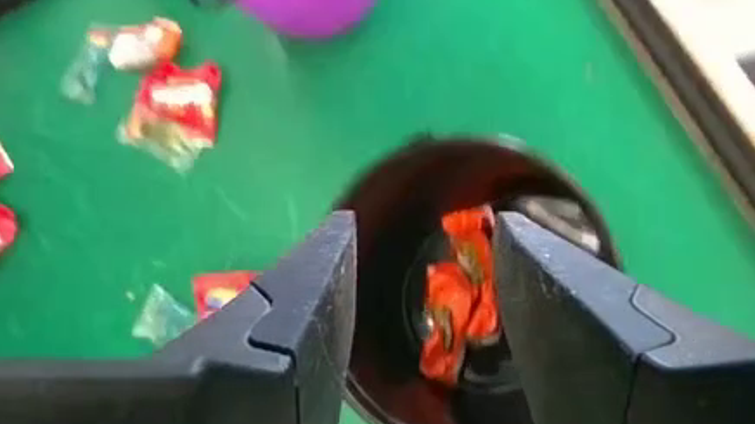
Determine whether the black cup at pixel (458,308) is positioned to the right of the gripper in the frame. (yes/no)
Yes.
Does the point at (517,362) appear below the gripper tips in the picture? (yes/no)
Yes.
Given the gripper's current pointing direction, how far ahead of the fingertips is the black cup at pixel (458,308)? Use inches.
7.2 inches.
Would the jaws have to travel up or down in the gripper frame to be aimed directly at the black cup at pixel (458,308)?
Down.
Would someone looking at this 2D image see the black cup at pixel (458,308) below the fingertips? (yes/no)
Yes.
